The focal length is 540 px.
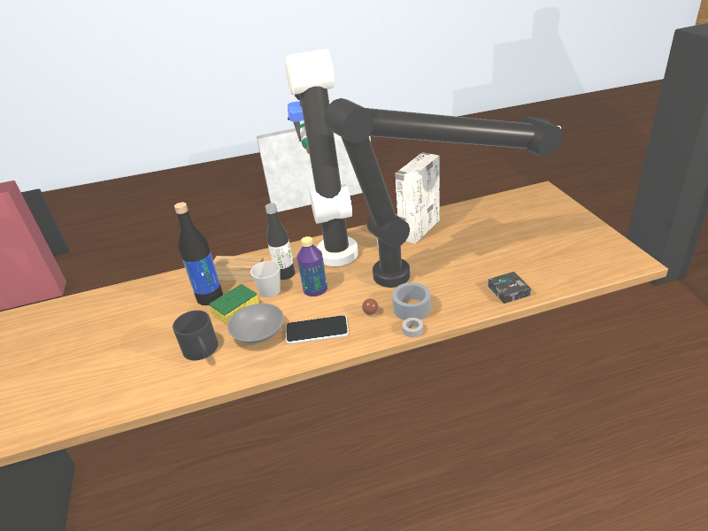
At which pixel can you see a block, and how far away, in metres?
(235, 267), 1.572 metres

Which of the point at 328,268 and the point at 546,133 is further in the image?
the point at 328,268

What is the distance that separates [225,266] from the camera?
5.177 feet

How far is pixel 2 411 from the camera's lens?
127.2cm

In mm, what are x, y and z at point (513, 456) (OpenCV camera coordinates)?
(549, 656, 1866)

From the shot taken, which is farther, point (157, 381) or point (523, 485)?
point (523, 485)

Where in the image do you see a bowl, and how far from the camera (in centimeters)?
(256, 323), 143.2 centimeters

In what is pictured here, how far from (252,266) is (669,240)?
1847 mm

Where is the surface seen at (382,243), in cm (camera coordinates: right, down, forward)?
(7.7, -5.8, 145.1)

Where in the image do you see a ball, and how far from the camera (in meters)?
[370, 306], 1.395 meters

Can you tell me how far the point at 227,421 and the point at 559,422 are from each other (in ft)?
4.075

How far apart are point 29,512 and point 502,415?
61.90 inches

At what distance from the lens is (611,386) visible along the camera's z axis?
2066 millimetres

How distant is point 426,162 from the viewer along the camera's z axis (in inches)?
63.14

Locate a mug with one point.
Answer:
(196, 341)

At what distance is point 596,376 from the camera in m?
2.112

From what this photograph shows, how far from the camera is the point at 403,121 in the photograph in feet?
4.054

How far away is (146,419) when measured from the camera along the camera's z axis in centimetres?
122.2

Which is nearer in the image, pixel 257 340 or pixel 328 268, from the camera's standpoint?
pixel 257 340

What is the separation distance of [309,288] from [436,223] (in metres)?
0.510

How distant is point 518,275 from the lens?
1.452m
